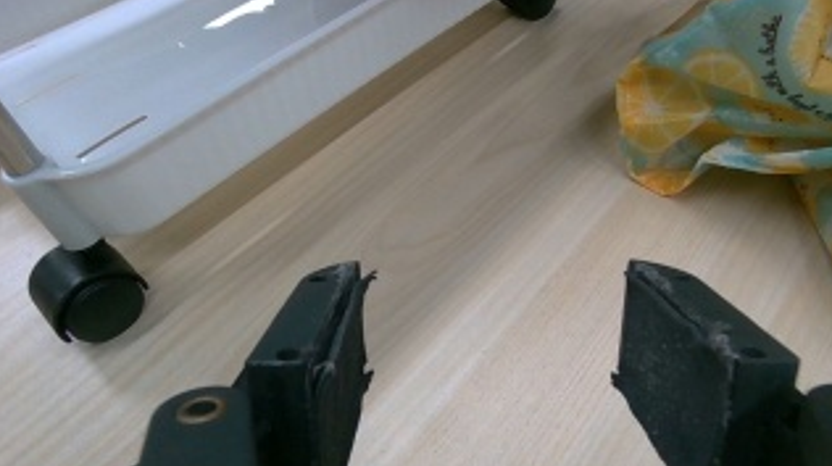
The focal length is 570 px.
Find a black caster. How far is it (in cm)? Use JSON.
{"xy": [88, 288], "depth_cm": 21.7}
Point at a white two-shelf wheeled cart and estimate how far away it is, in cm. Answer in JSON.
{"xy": [125, 67], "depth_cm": 30.1}
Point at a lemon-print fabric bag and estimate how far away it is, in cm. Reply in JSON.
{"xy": [822, 77], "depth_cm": 20.5}
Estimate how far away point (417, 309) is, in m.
0.237
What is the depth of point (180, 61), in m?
0.305
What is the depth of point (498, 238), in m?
0.259
